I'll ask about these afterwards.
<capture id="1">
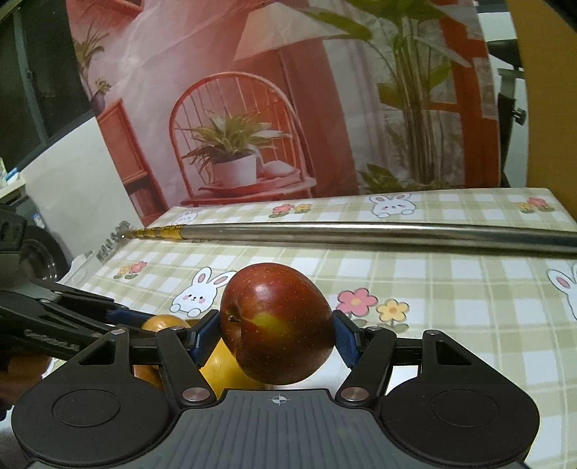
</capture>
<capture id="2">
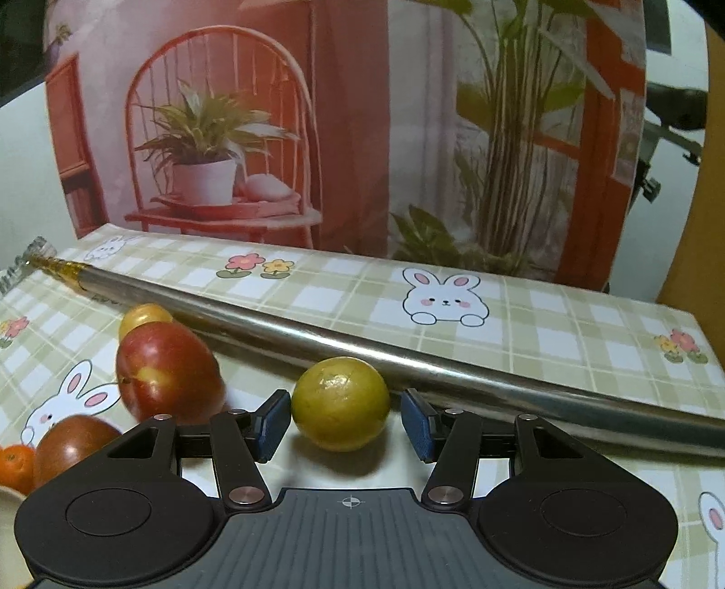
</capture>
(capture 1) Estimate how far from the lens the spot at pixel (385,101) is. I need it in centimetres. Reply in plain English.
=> I'd say 52.6 cm.
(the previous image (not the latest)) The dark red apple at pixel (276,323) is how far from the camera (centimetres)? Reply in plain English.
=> Looks like 10.9 cm.
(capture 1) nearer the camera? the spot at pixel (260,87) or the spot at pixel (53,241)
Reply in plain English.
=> I'd say the spot at pixel (260,87).
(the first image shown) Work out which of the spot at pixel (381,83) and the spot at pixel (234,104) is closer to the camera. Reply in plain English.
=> It looks like the spot at pixel (381,83) is nearer.
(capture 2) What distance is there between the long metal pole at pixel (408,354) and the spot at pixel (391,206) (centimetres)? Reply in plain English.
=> It comes to 38.4 cm.
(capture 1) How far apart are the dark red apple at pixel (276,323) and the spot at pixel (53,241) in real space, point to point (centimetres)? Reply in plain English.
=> It comes to 175.0 cm.
